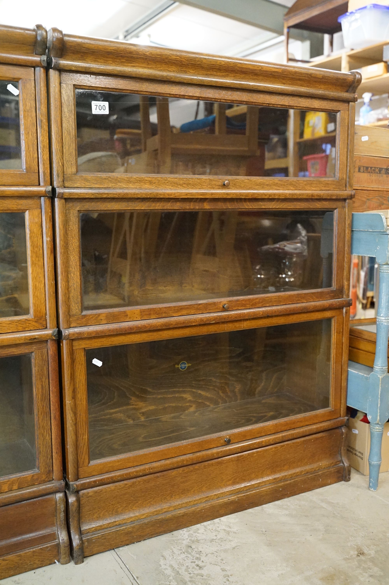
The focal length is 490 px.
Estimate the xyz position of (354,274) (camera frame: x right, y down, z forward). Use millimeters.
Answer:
(1371, -154, 4234)

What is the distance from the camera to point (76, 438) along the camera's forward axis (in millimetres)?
1541

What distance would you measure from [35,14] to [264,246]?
13.8 feet

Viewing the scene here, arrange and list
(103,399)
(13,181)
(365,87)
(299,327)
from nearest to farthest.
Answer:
(13,181)
(103,399)
(299,327)
(365,87)

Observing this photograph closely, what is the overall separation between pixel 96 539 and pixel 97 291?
80 centimetres

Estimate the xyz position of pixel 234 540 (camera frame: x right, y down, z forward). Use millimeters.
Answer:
(135, 847, 1683)

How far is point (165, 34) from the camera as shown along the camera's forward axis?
532 centimetres

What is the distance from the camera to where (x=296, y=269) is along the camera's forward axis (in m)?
2.03

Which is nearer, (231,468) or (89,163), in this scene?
(89,163)

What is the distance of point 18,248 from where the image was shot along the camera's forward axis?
57.2 inches

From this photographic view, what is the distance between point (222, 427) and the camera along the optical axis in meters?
1.86

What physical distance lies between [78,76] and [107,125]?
160 millimetres

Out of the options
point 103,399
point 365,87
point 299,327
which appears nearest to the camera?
point 103,399

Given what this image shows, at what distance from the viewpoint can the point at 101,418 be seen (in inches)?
65.2

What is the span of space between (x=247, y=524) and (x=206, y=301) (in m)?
0.82

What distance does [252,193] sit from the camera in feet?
5.76

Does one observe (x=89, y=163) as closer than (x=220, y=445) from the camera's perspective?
Yes

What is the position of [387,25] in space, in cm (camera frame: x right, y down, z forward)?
(130, -180, 332)

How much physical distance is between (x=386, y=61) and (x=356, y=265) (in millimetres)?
1581

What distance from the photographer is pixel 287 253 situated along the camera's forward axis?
2021 mm

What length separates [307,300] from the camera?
1932 mm

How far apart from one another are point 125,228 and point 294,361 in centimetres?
93

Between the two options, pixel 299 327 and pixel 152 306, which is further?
pixel 299 327
